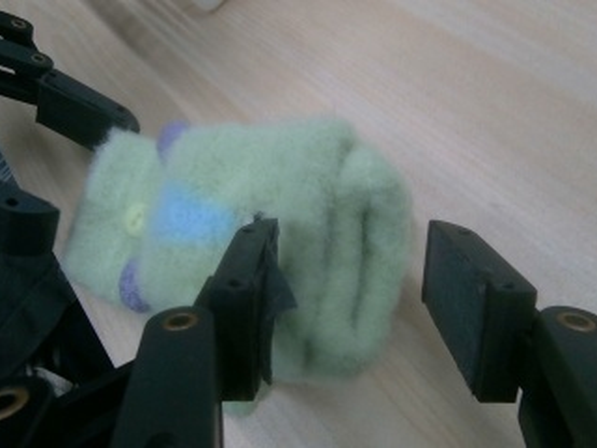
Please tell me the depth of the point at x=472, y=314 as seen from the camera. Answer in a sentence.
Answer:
The z-distance from the camera to the point at x=472, y=314 is 3.0 in.
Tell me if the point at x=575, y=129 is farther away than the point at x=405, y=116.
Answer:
no
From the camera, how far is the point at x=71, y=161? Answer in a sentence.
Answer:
The z-distance from the camera to the point at x=71, y=161 is 8.3 in.
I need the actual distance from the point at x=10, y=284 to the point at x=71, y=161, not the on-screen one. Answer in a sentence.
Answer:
The 3D distance between the point at x=10, y=284 and the point at x=71, y=161 comes to 5.7 in.
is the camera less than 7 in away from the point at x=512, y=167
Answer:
yes
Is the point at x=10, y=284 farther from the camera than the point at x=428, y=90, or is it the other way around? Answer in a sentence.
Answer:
Given the point at x=10, y=284 and the point at x=428, y=90, the farther one from the lens is the point at x=10, y=284.
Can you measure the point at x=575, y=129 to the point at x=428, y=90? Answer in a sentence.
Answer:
The distance of the point at x=575, y=129 from the point at x=428, y=90 is about 2.1 in.
